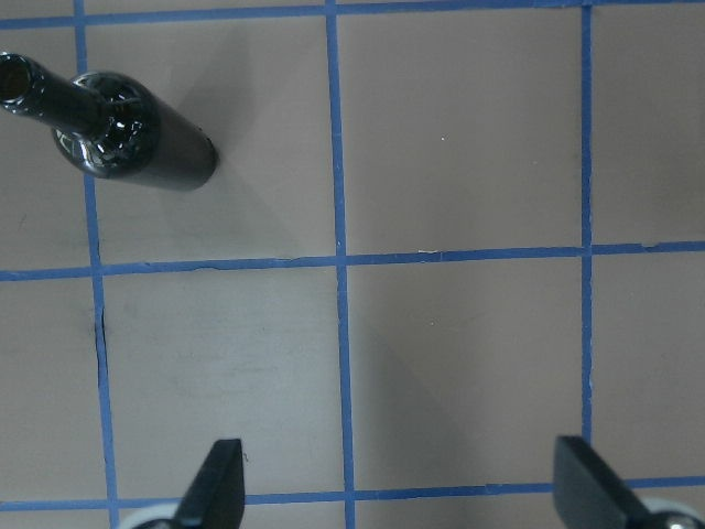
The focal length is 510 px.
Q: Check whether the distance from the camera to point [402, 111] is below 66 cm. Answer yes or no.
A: Yes
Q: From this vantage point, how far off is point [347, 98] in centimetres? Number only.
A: 48.7
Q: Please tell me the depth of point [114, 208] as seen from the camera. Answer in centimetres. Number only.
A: 49.4
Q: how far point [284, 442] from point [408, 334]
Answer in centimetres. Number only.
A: 16.4
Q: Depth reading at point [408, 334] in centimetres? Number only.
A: 50.2
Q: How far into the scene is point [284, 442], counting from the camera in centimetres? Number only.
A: 51.0
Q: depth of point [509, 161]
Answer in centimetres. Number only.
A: 49.1
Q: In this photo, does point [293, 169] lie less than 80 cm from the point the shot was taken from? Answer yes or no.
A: Yes
